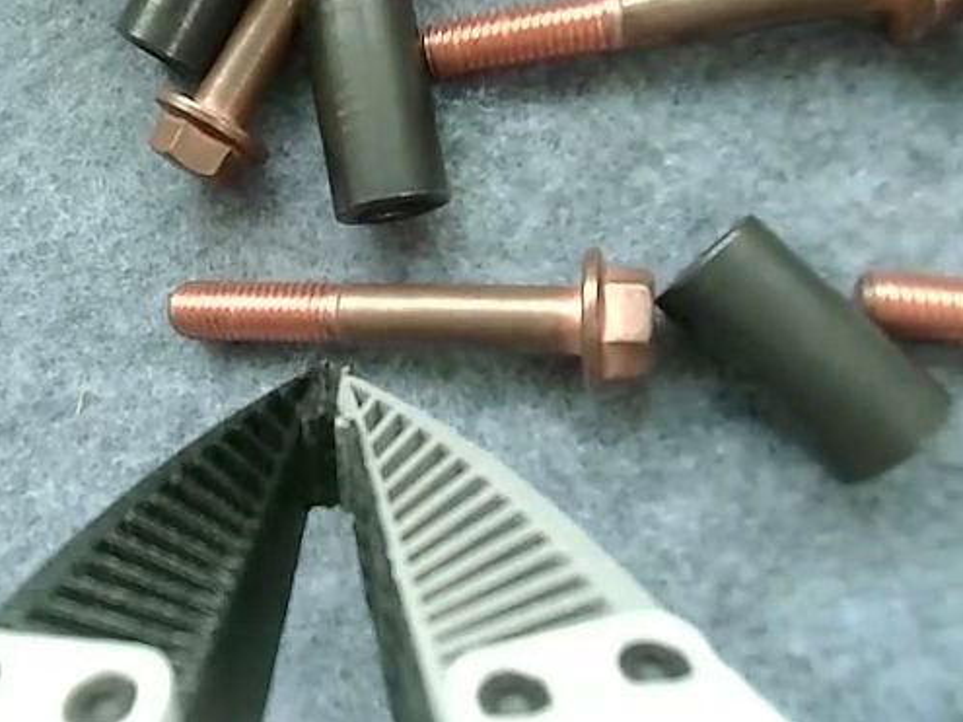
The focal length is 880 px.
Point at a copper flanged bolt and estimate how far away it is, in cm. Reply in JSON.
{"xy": [397, 310], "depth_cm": 13.4}
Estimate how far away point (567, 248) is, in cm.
13.8
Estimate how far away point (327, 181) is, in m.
0.15
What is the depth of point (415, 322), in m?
0.13
